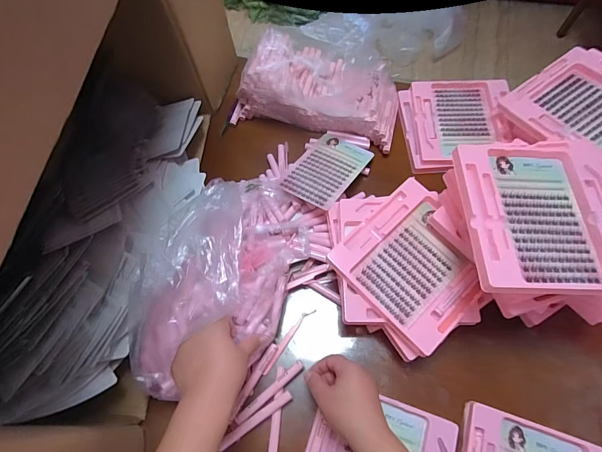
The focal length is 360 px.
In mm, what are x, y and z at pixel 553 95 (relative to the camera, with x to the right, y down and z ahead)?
(442, -229, 636)

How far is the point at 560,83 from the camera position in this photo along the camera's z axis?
64.2 centimetres

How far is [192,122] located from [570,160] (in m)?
0.600

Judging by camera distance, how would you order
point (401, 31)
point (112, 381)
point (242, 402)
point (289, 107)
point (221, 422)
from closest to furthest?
point (221, 422) → point (112, 381) → point (242, 402) → point (289, 107) → point (401, 31)

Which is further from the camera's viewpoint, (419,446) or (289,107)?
(289,107)

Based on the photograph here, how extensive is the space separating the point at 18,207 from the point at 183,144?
1.234ft

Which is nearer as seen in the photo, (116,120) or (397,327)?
(397,327)

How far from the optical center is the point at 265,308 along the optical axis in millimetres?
555

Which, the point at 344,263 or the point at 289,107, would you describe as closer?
the point at 344,263

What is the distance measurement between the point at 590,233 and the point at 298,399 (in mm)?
450

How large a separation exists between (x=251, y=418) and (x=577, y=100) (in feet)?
2.430

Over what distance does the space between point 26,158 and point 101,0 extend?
20.0 centimetres

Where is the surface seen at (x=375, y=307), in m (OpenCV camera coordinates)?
(0.104, 0.114, 0.510)

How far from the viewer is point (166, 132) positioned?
2.172ft

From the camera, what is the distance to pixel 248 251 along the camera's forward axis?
573mm

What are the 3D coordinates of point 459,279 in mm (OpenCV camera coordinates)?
(227, 76, 521)

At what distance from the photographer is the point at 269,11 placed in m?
2.175

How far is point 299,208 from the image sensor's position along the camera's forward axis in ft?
2.123

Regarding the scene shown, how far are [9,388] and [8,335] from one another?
5.7 cm

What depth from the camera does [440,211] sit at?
540 mm

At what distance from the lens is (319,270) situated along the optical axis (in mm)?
608

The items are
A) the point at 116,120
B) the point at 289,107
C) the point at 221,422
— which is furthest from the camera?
the point at 289,107

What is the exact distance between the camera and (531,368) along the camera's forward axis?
0.558m
